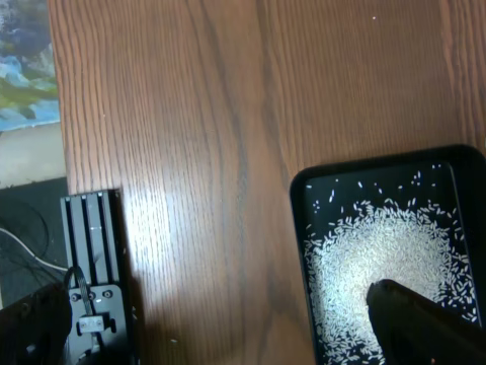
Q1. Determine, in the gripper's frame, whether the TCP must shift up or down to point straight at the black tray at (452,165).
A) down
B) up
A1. A

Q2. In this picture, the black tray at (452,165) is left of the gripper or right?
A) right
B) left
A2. A

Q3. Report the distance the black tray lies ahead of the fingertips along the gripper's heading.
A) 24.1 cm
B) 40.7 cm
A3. A

